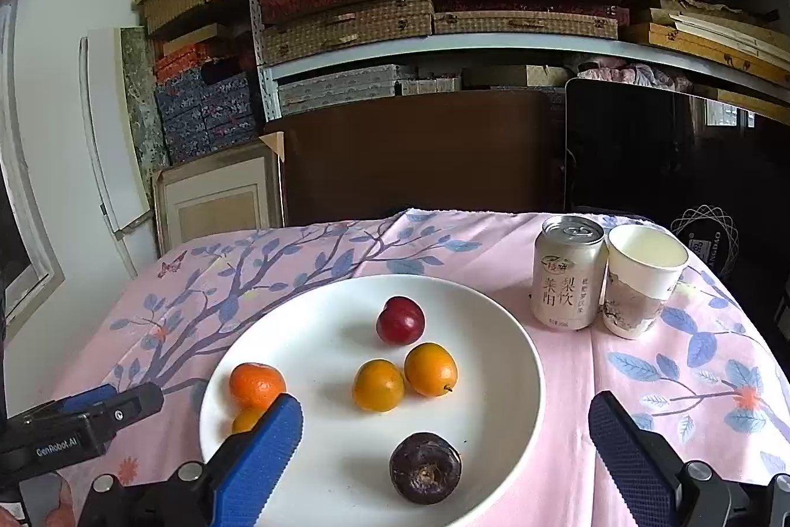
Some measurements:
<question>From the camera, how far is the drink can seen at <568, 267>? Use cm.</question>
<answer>around 27.4 centimeters</answer>
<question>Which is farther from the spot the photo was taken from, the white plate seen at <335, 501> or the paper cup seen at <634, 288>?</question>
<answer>the paper cup</answer>
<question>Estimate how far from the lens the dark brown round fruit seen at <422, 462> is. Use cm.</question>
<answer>around 18.5 centimeters</answer>
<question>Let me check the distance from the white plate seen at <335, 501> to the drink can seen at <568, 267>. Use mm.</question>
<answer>around 240 millimeters</answer>
